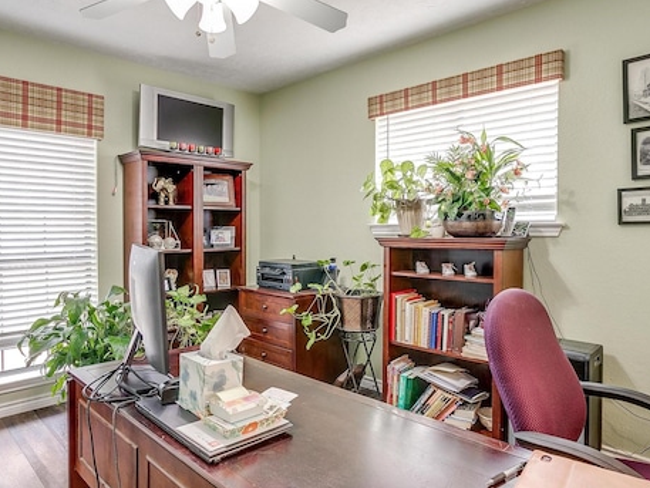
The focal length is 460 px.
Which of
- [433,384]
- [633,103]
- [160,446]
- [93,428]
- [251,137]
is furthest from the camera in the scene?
[251,137]

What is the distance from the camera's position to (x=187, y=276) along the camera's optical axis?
375cm

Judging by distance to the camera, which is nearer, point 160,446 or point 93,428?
point 160,446

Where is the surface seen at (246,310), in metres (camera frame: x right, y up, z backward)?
(-0.64, -0.54, -3.72)

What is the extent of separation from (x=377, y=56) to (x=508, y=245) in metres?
1.79

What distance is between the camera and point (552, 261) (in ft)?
9.09

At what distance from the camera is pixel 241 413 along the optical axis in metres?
1.18

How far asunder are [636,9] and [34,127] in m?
3.60

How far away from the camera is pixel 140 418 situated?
1320mm

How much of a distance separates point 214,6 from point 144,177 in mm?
1780

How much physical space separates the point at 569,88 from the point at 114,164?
3087 mm

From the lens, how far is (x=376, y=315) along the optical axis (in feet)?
10.9

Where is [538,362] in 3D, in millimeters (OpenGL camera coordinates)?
(700, -389, -1623)

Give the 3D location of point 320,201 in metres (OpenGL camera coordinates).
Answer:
(-0.05, 0.37, -3.92)

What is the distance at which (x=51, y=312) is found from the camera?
10.2ft

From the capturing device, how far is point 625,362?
257 cm

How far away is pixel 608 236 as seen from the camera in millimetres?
2581

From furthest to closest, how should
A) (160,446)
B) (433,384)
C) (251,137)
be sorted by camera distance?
(251,137)
(433,384)
(160,446)

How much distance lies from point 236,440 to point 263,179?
3.48m

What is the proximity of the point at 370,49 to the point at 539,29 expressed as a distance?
1.12 metres

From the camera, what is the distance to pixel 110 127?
3.38 metres

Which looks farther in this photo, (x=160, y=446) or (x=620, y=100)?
(x=620, y=100)
